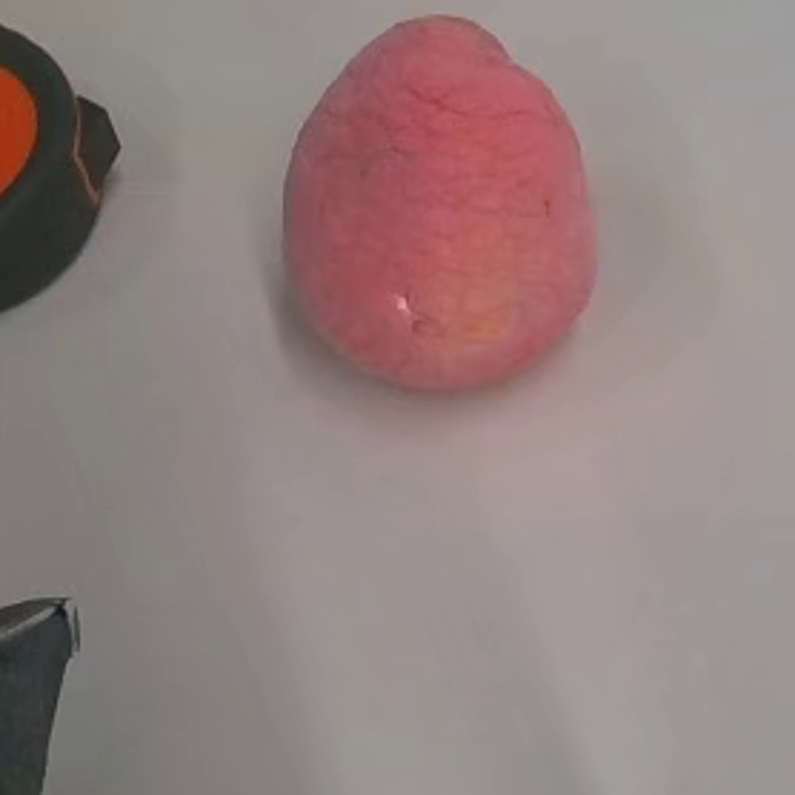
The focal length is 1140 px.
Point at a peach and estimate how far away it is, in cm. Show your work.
Position in the image: (441, 235)
Opposite edges: (324, 101), (559, 336)
Size in the image = √((559 - 324)² + (336 - 101)²) = 332 px
Physical size ≈ 6.1 cm
Depth = focal length × physical size / size in the image = 1140 × 6.1 / 332 = 20.9 cm
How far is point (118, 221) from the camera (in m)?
0.255
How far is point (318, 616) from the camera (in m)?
0.210
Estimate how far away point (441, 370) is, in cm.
20.8
